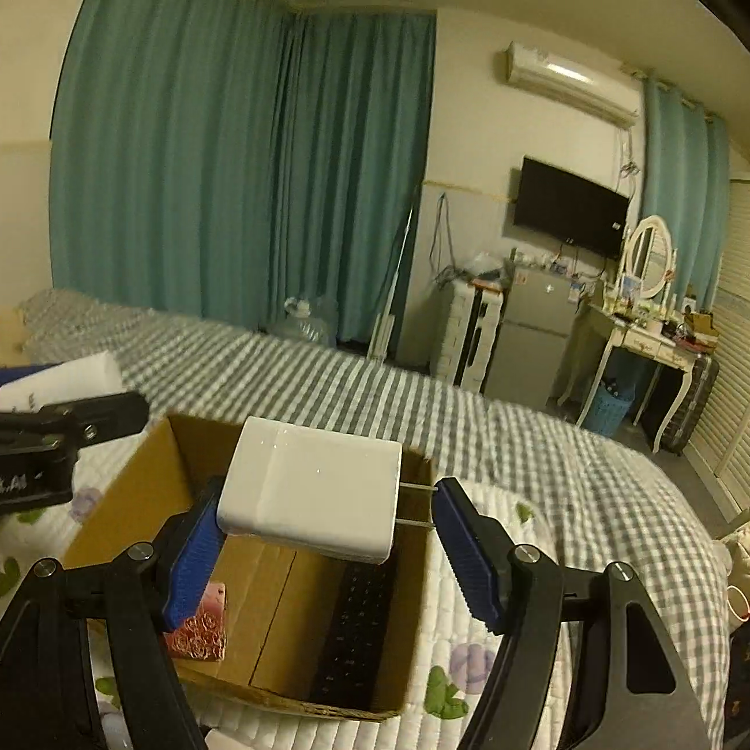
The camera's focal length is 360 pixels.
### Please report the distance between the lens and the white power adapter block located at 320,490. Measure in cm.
10.3

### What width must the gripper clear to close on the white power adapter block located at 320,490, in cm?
5.2

